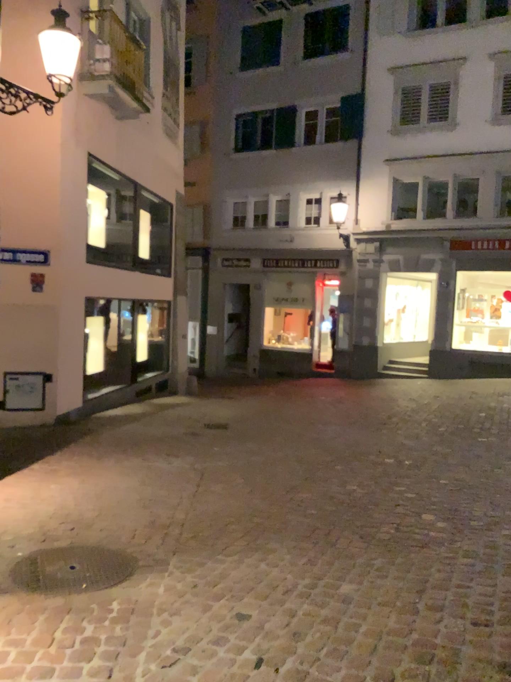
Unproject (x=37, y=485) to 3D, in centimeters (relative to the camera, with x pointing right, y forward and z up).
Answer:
(-181, 475, -126)

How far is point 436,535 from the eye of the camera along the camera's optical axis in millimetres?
3461

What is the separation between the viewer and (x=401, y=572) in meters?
2.96

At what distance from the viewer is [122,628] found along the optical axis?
2.54 metres

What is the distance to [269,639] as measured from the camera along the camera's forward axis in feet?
7.92

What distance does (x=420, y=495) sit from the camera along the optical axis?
4289mm

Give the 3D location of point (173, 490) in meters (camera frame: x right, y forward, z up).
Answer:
(-0.68, 4.77, -1.31)

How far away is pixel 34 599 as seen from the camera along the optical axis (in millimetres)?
2789

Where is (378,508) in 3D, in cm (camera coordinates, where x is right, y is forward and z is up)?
(88, 406, -125)

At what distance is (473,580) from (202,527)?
69.8 inches

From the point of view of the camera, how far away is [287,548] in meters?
3.40

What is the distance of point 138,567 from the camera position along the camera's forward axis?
3199mm

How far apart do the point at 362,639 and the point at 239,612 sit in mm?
588

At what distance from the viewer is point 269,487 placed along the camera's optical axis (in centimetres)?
479
